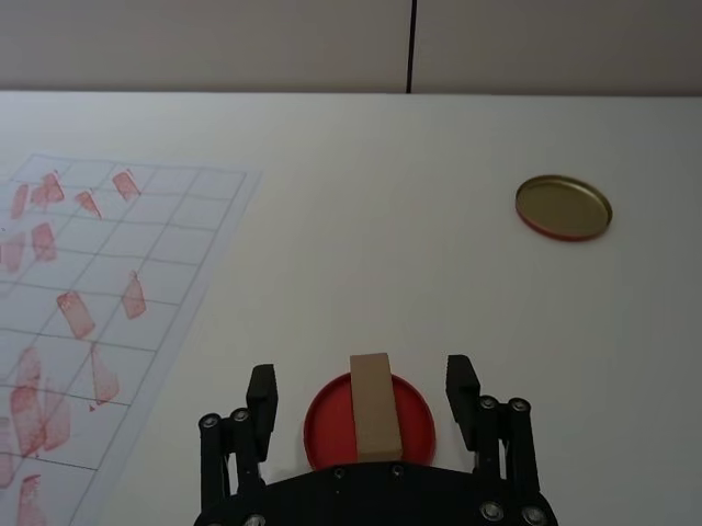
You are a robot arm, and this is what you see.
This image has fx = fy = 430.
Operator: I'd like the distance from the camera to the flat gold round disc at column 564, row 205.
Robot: 0.318 m
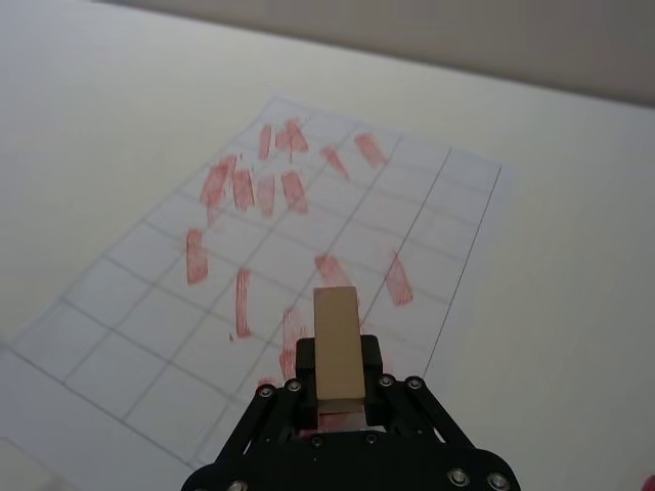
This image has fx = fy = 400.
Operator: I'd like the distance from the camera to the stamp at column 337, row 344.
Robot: 0.161 m
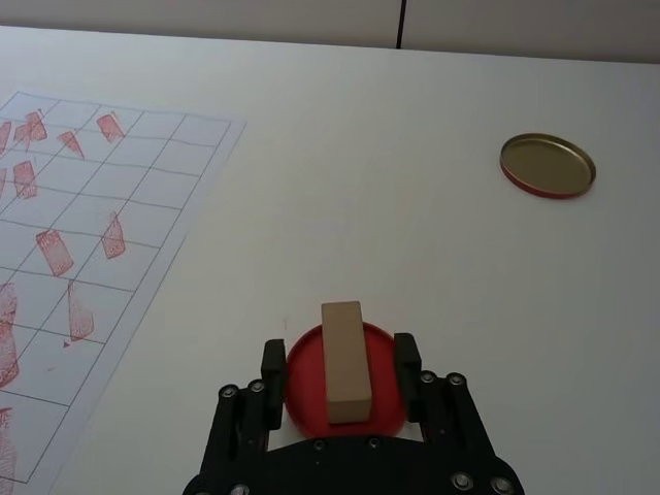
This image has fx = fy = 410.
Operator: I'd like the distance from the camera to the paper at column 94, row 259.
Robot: 0.249 m
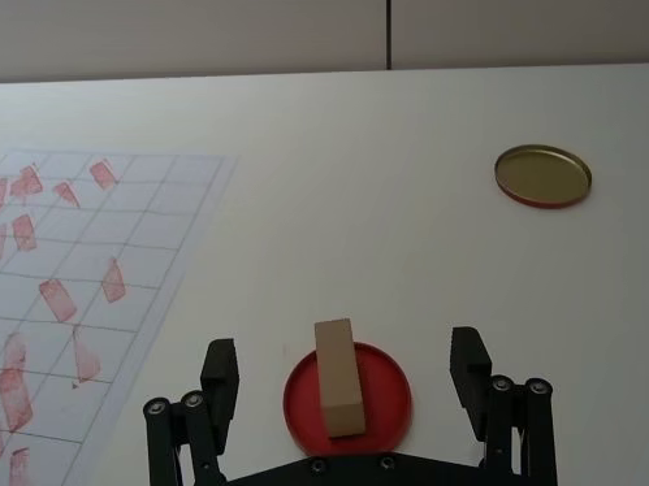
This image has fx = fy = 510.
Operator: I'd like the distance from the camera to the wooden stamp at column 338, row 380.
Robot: 0.237 m
